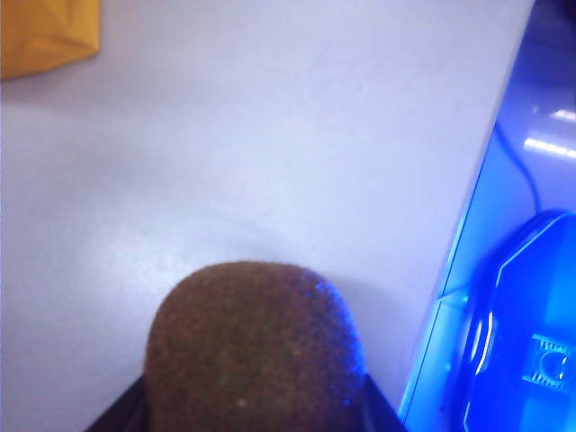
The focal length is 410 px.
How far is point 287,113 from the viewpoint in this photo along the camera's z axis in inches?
5.97

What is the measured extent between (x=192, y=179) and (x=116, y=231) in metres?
0.034

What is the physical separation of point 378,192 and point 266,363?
77 millimetres

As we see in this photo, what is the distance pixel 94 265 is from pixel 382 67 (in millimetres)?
128

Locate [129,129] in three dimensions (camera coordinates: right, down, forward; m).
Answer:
(-0.065, -0.034, 0.160)

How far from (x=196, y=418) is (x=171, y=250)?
3.04 inches

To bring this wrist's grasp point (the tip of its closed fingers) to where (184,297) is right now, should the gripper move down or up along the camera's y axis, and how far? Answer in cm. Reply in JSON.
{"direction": "up", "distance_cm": 2.0}

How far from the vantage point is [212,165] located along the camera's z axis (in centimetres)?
15.2

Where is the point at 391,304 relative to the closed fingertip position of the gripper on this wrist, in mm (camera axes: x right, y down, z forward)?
(41, -9, 40)

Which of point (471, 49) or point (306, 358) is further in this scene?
point (471, 49)

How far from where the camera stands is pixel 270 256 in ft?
0.469

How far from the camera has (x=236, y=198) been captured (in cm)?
14.8

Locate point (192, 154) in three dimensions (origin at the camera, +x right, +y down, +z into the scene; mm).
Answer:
(-39, -24, 154)

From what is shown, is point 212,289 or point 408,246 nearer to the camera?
point 212,289

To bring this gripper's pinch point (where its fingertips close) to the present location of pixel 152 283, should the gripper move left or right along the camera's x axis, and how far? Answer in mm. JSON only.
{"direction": "left", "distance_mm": 42}

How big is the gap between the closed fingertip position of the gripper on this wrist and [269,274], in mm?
25

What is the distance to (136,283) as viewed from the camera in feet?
0.485

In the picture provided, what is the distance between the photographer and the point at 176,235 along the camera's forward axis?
14.9 centimetres

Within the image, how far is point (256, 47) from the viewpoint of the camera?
15.8 cm

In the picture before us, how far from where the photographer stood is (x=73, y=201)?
15.7 centimetres

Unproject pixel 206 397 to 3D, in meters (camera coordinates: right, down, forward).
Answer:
(-0.018, 0.036, 0.082)

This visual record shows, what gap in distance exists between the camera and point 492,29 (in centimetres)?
14.6

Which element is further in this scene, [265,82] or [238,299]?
[265,82]

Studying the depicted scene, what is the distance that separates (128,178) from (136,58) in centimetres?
5.0
